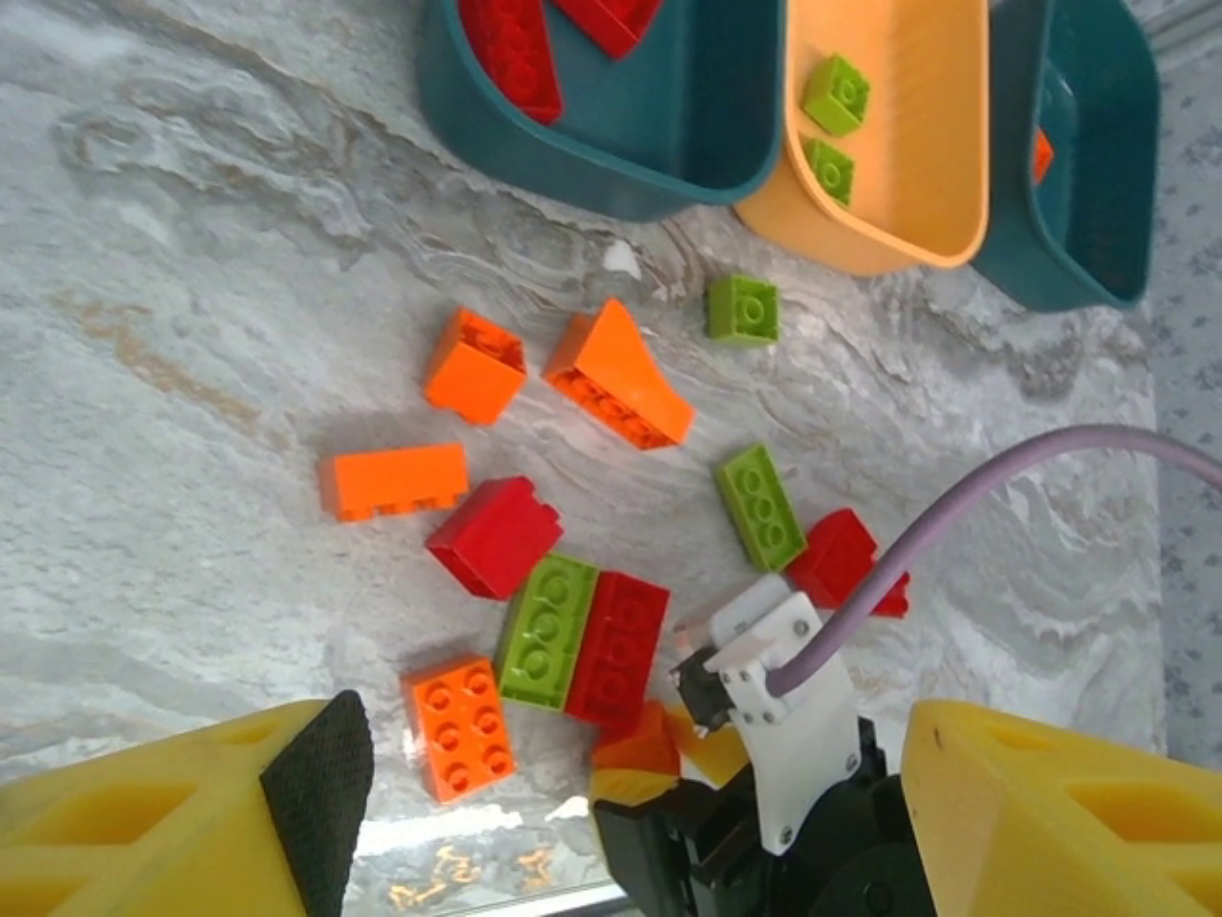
Quick one: is the red lego at pixel <493, 539> under 70 millimetres wide? Yes
I'm trying to figure out if the orange container at pixel <919, 209> or the red lego at pixel <493, 539> is closer to the camera. Which? Answer in a sentence. The red lego is the nearer one.
What gripper opening do I need for the lime-green square plastic brick at pixel <837, 90>, in millimetres? Answer in a sentence. I'd say 39 millimetres.
Along its longest axis, how long is the green brick at pixel <749, 482>, in millimetres? Tell me briefly. About 65 millimetres, I think.
camera to the lime-green square plastic brick at pixel <837, 90> distance pls
In millimetres, please. Answer in a sentence. The lime-green square plastic brick at pixel <837, 90> sits about 431 millimetres away.
